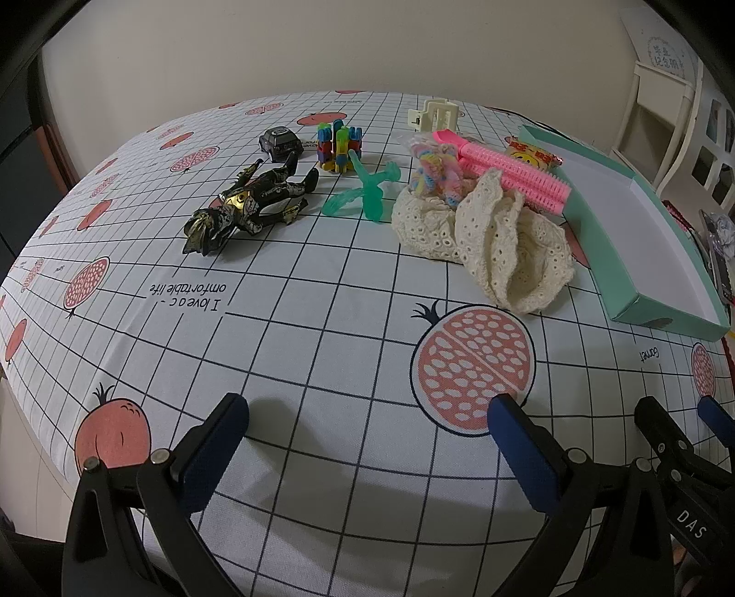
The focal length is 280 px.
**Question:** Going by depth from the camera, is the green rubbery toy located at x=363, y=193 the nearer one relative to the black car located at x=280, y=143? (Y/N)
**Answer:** Y

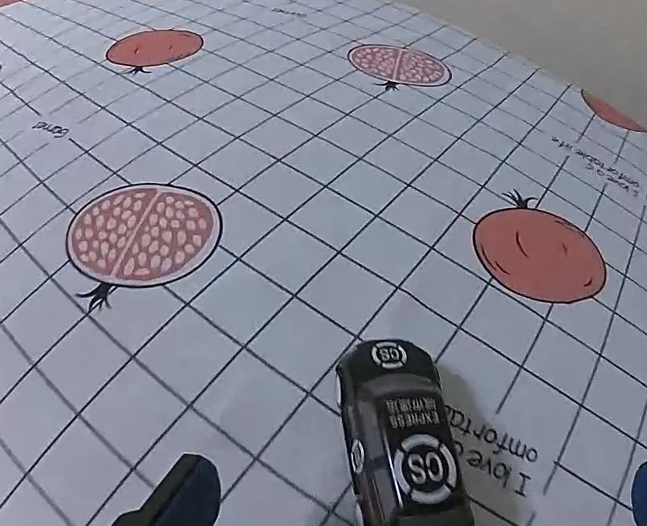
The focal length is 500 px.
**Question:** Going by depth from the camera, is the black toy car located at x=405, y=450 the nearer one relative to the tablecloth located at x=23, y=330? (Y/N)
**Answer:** Y

